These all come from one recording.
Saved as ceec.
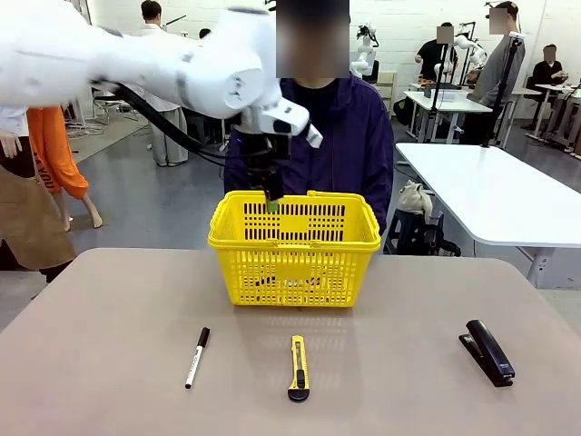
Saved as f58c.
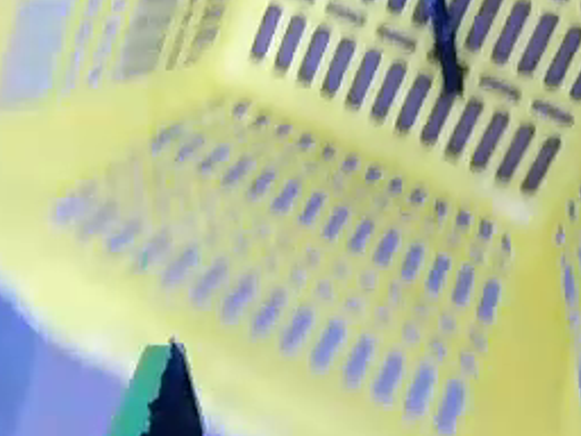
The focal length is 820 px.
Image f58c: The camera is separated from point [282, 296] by twelve inches.
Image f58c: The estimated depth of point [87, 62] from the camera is thirteen inches.
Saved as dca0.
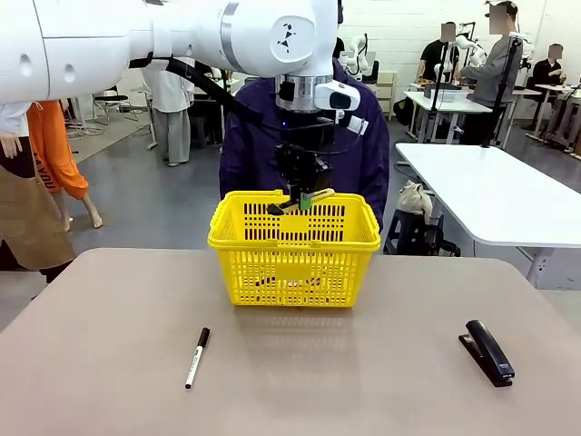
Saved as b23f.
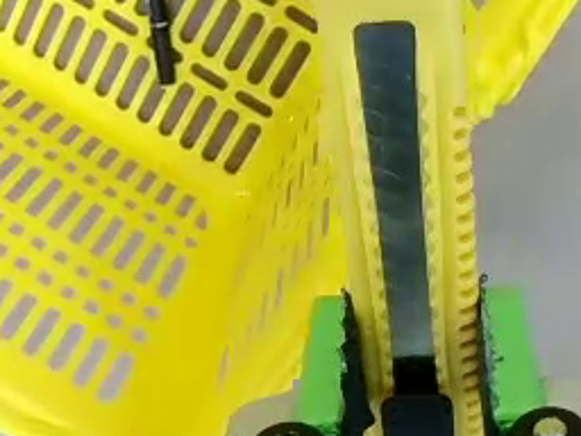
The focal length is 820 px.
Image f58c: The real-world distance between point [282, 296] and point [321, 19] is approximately six inches.
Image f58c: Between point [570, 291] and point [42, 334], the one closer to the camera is point [570, 291].
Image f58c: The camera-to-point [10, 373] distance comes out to seventy-four inches.
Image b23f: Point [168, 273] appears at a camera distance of sixteen inches.
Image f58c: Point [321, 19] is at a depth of sixteen inches.
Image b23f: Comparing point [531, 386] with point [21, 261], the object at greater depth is point [21, 261].
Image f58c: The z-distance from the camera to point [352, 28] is fifteen inches.
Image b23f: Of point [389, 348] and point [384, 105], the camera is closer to point [384, 105].
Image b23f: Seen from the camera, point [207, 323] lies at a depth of fifteen inches.
